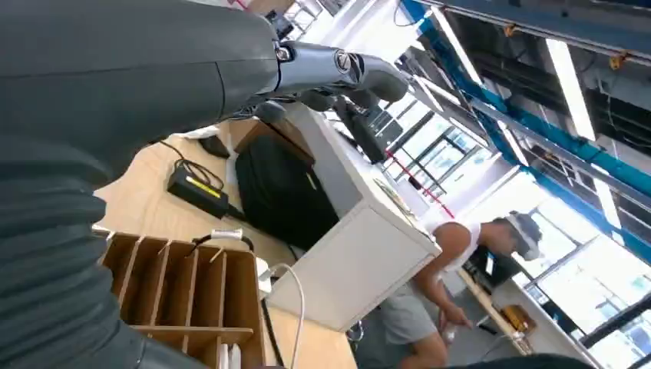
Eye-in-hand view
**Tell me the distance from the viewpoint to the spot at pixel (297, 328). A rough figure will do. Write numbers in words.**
Forty-nine centimetres.

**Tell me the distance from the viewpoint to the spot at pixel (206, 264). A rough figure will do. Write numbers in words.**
Thirty-one centimetres.

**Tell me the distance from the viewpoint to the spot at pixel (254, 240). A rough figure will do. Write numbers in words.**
Fifty-nine centimetres.

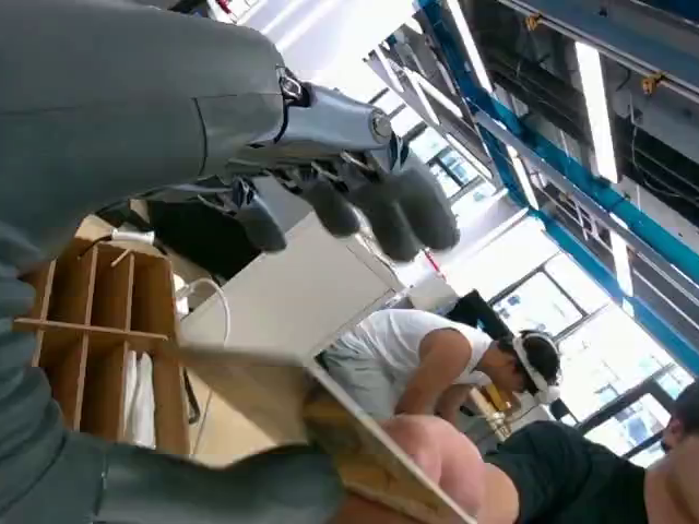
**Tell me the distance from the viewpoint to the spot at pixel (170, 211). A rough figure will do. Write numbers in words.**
Sixty-three centimetres.

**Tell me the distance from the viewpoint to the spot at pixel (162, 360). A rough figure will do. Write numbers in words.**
Thirty-one centimetres.

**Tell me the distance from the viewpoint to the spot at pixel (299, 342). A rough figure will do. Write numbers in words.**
Sixty centimetres.

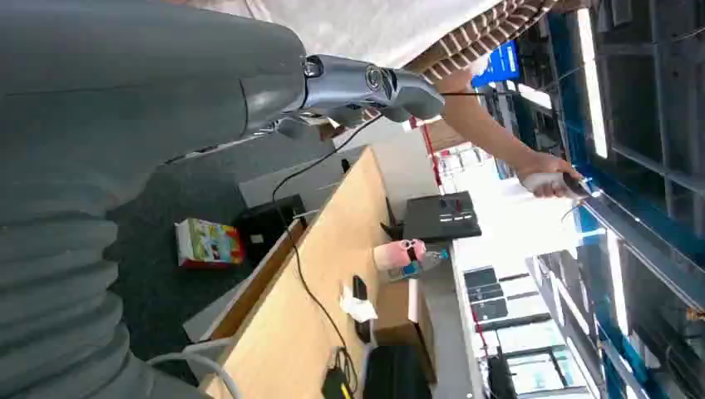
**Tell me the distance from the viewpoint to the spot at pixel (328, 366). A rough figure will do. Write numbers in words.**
Sixty-one centimetres.

